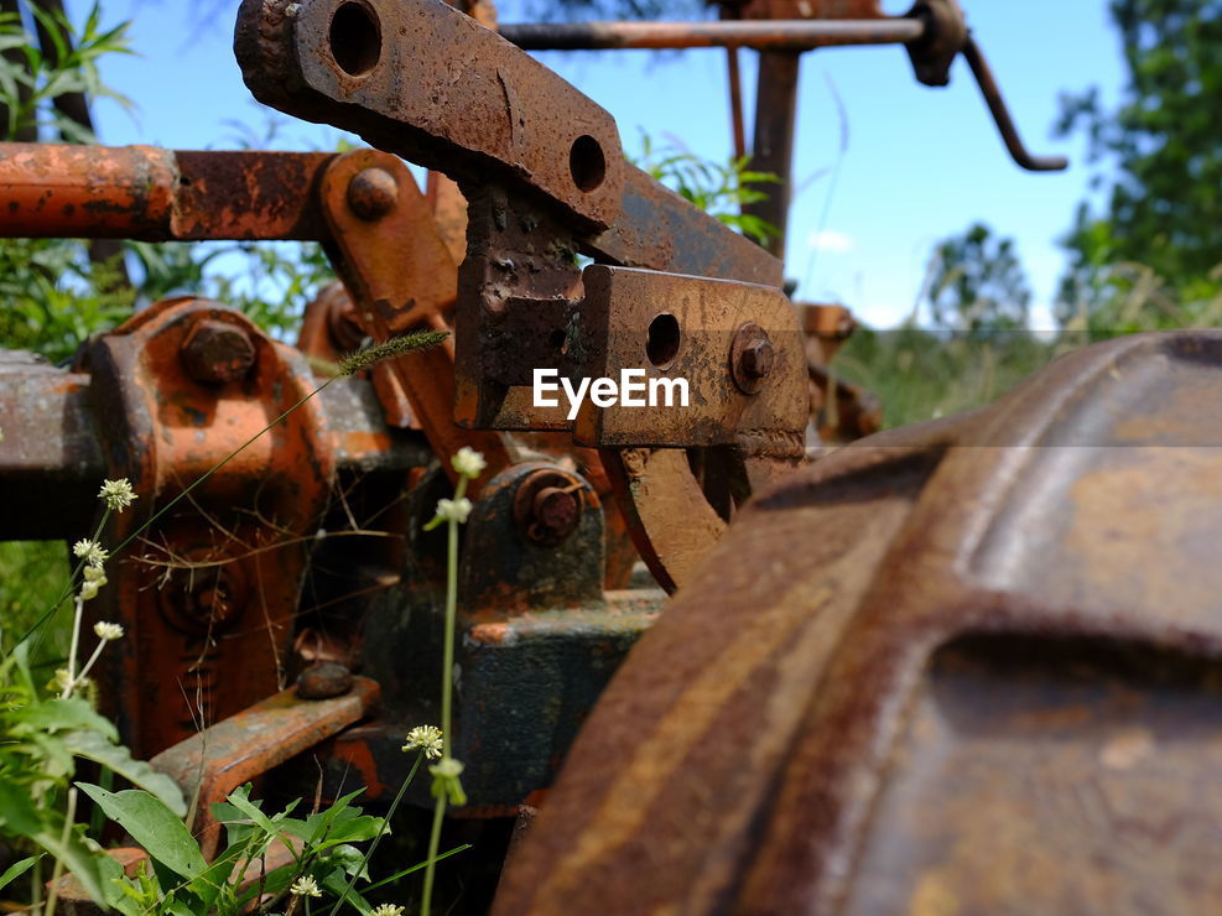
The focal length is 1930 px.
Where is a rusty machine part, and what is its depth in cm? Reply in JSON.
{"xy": [540, 228], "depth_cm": 97.4}
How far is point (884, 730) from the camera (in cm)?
57.8
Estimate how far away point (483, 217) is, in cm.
94.7
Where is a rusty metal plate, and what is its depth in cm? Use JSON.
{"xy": [467, 109], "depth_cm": 90.3}
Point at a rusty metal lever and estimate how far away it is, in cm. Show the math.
Pixel: (1004, 115)
Edge pixels: (965, 41), (1040, 171)
Span in the image = sqrt((1040 - 965)^2 + (171 - 41)^2) = 150 px
Actual span: about 14.8 cm
Depth = focal length * actual span / span in the image = 1930 * 14.8 / 150 = 190.4 cm
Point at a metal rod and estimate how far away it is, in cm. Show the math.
Pixel: (713, 36)
Edge pixels: (504, 36), (921, 34)
Span in the image = sqrt((921 - 504)^2 + (36 - 34)^2) = 417 px
Actual span: about 31.3 cm
Depth = focal length * actual span / span in the image = 1930 * 31.3 / 417 = 144.9 cm
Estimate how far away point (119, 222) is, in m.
1.037
